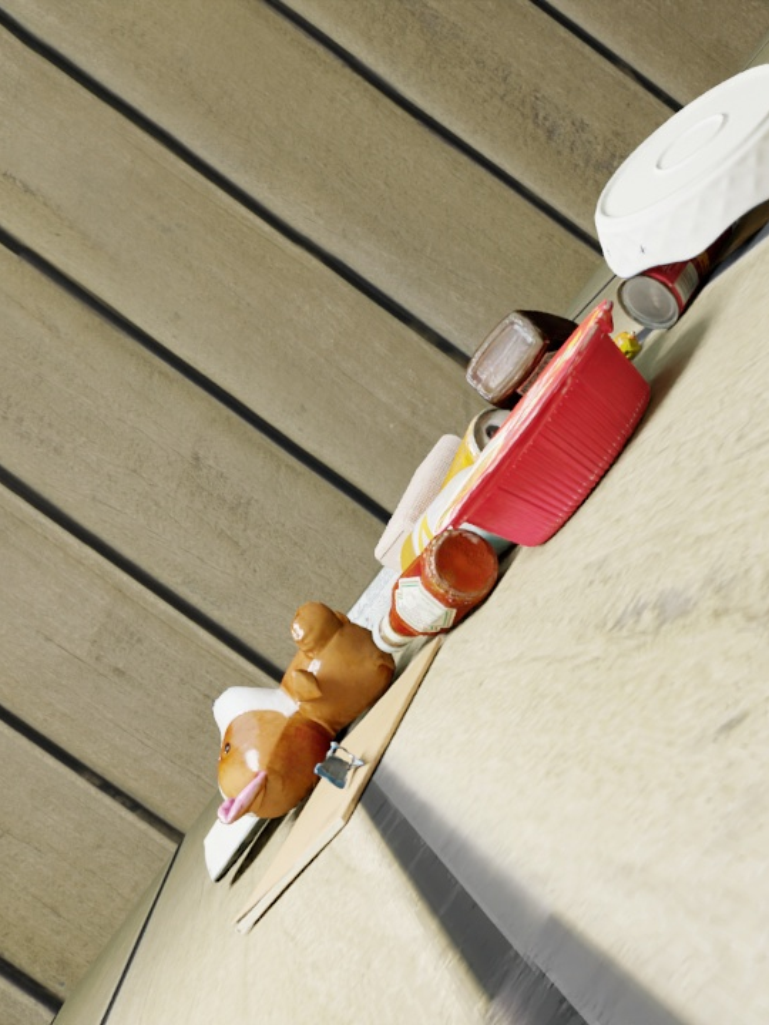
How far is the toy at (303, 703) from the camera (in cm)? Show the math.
Edge pixels: (361, 625), (219, 819)
True size ≈ 20.5 cm
Apparent size = sqrt((361 - 219)^2 + (819 - 625)^2) = 240 px
Focal length ≈ 1310 px
Depth = focal length * true size / apparent size = 1310 * 20.5 / 240 = 111.9 cm
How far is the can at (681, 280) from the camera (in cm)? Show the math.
Edge pixels: (615, 300), (734, 243)
True size ≈ 10.3 cm
Apparent size = sqrt((734 - 615)^2 + (300 - 243)^2) = 132 px
Depth = focal length * true size / apparent size = 1310 * 10.3 / 132 = 102.2 cm
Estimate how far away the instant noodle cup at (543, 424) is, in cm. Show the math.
Edge pixels: (611, 308), (450, 526)
True size ≈ 18.1 cm
Apparent size = sqrt((611 - 450)^2 + (526 - 308)^2) = 271 px
Depth = focal length * true size / apparent size = 1310 * 18.1 / 271 = 87.5 cm
